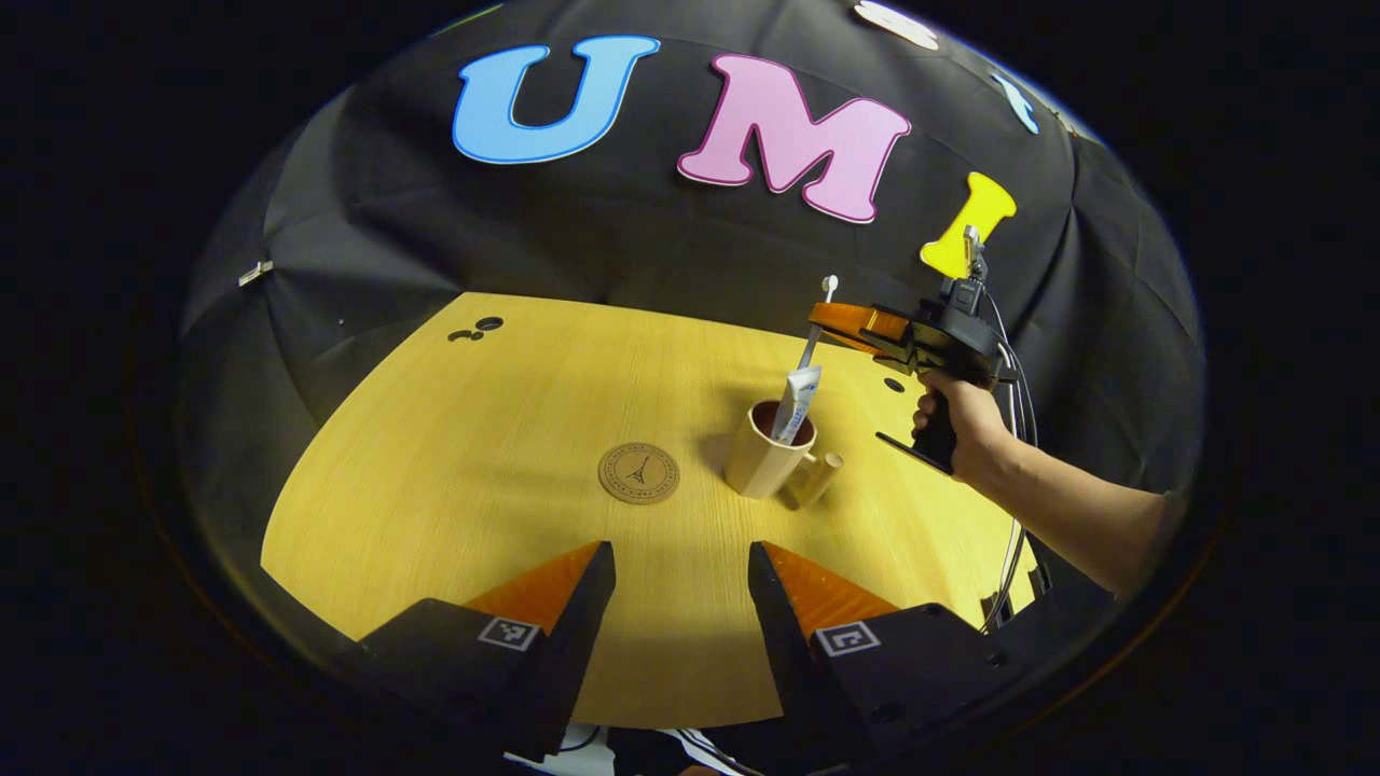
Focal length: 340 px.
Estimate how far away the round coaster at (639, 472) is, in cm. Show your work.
Actual size ~ 8.6 cm
Edges: (598, 473), (679, 473)
Size in pixels = 679 - 598 = 81 px
Depth = focal length * actual size / size in pixels = 340 * 8.6 / 81 = 36.1 cm
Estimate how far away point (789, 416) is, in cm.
29.5
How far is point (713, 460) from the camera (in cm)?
38.9
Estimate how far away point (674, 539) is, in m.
0.297
